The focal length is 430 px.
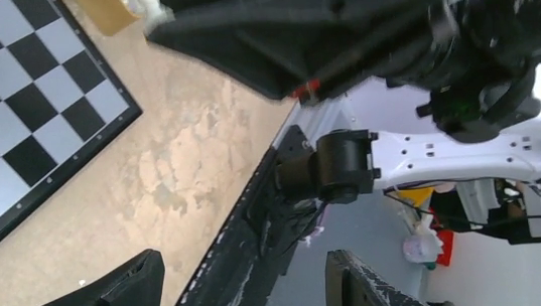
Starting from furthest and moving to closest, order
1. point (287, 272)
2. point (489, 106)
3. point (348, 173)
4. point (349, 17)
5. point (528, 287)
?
point (528, 287), point (287, 272), point (348, 173), point (489, 106), point (349, 17)

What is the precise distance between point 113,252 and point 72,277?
0.04 metres

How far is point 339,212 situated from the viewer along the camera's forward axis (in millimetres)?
735

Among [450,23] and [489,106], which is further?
[489,106]

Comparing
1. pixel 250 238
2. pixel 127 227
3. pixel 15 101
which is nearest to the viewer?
pixel 15 101

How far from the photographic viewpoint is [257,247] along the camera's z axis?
55.5cm

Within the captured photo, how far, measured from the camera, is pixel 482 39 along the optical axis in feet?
0.82

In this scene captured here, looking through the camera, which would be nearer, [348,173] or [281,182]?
[348,173]

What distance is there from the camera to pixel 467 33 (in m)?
0.26

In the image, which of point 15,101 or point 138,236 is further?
point 138,236

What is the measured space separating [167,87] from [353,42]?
1.074 feet

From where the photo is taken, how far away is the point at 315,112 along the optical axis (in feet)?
2.45

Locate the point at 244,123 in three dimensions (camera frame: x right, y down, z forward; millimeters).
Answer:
(-36, -40, 598)

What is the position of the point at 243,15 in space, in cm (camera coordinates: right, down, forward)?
(-1.2, -5.8, 19.0)

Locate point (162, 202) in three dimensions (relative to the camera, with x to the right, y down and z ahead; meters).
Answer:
(-0.114, 0.053, 0.458)

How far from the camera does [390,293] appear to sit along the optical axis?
0.10 meters

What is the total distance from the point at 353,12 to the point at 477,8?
0.334 ft

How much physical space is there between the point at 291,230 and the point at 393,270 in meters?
0.36

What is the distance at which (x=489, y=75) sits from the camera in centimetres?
28.6

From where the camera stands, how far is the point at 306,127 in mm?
715

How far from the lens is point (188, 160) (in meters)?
0.50

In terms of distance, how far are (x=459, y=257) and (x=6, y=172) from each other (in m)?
2.76

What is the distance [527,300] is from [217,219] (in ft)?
7.86
